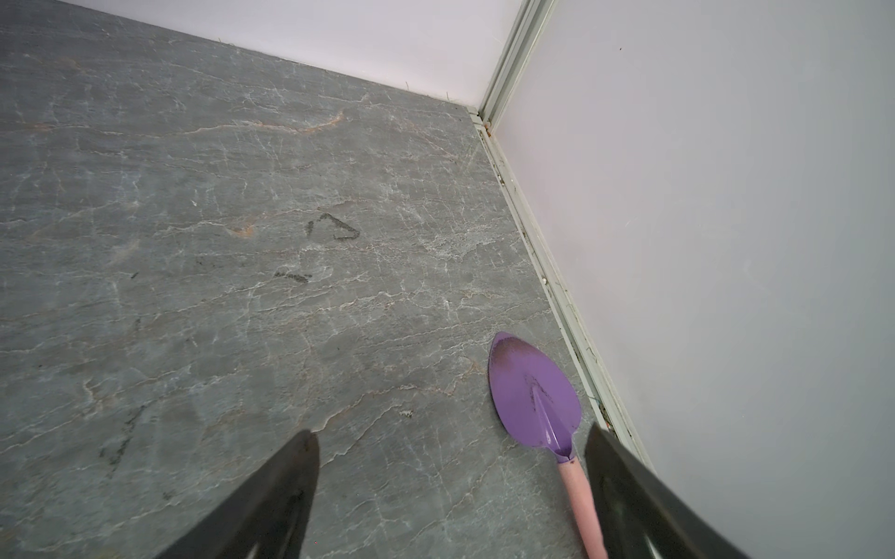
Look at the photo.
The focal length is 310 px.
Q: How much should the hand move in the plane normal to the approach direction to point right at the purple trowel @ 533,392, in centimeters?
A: right by 7.1, then down by 11.9
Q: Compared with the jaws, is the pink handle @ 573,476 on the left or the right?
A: right
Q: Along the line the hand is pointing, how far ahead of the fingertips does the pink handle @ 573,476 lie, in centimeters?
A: 8.1
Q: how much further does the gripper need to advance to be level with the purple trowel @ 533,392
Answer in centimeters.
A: 13.0
